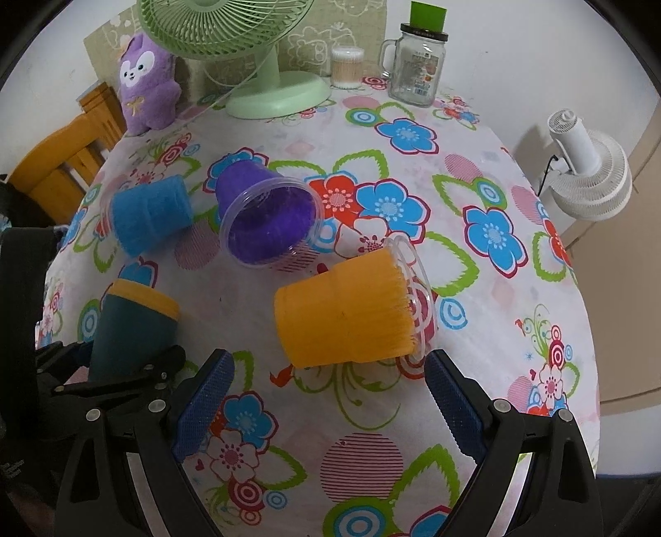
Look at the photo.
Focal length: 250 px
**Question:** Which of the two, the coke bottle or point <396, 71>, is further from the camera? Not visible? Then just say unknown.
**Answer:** unknown

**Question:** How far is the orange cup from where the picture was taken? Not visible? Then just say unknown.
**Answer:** 126 millimetres

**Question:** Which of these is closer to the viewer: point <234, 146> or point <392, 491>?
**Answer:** point <392, 491>

